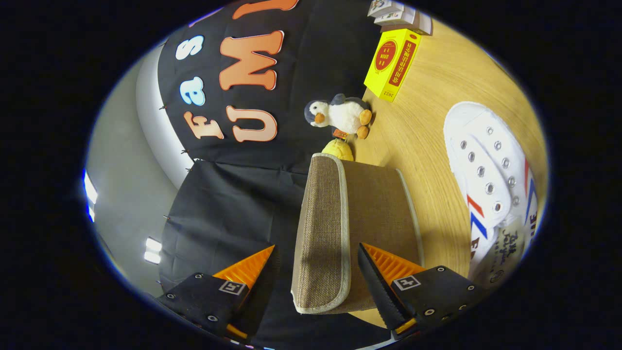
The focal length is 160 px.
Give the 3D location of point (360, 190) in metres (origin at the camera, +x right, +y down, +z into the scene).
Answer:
(0.065, 0.016, 0.224)

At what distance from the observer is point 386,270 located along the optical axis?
8.8 centimetres

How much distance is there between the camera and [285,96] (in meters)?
0.649

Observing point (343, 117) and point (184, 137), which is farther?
point (184, 137)

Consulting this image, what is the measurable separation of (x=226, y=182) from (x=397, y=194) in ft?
3.905

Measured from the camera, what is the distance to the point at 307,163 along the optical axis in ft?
3.616

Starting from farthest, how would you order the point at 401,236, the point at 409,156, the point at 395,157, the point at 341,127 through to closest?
the point at 341,127 → the point at 395,157 → the point at 409,156 → the point at 401,236

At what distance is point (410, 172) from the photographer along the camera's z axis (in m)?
0.242

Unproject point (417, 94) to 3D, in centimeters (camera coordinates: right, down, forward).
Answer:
(19.6, -19.2, 21.6)

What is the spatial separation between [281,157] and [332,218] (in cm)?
98.1

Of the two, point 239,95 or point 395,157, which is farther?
point 239,95

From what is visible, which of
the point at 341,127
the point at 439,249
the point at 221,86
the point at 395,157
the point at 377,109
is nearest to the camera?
the point at 439,249

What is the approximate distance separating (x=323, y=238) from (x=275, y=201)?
98.2cm

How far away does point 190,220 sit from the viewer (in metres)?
0.867

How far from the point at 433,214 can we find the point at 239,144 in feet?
3.667

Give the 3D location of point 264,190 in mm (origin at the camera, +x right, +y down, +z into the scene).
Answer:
(-375, 74, 1110)

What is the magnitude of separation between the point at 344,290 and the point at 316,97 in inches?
30.32

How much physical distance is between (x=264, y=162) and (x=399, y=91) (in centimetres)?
104.0

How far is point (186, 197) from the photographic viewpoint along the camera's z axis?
958 mm

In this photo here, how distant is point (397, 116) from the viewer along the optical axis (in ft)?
0.972

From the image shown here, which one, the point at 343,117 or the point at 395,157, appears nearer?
the point at 395,157

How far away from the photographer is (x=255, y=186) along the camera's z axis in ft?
3.653

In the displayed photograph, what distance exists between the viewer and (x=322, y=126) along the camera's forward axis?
50.3 cm
